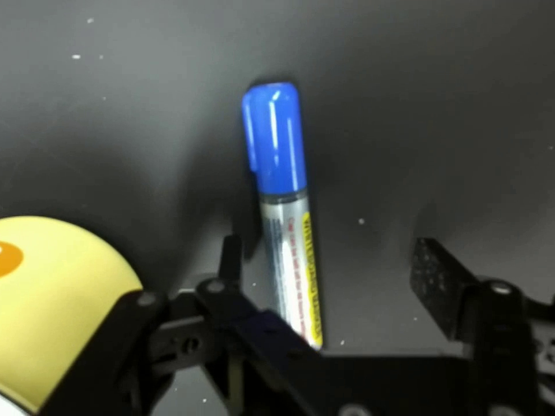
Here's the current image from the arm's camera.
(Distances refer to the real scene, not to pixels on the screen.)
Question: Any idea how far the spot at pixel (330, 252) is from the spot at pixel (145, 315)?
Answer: Roughly 0.092 m in a straight line.

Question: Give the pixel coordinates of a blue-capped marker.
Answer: (289, 220)

